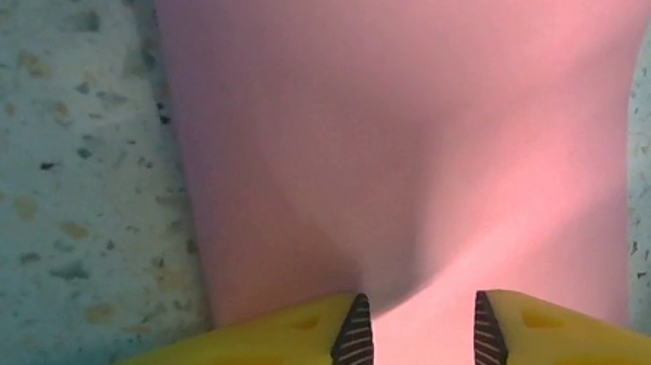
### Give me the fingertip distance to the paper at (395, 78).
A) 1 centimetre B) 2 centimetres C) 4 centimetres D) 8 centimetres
C

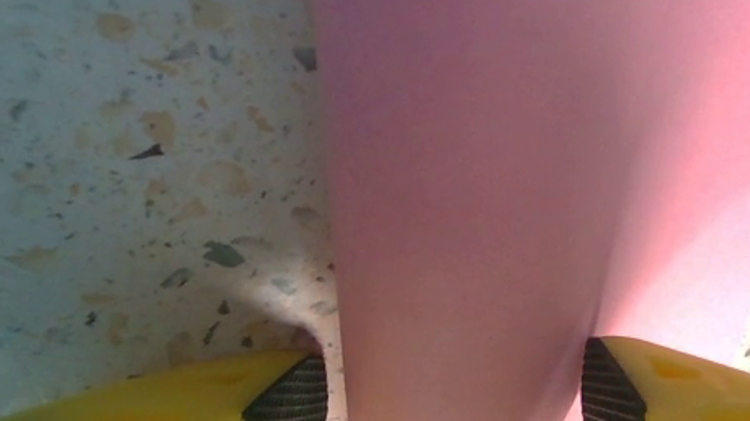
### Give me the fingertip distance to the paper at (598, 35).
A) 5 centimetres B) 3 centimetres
A

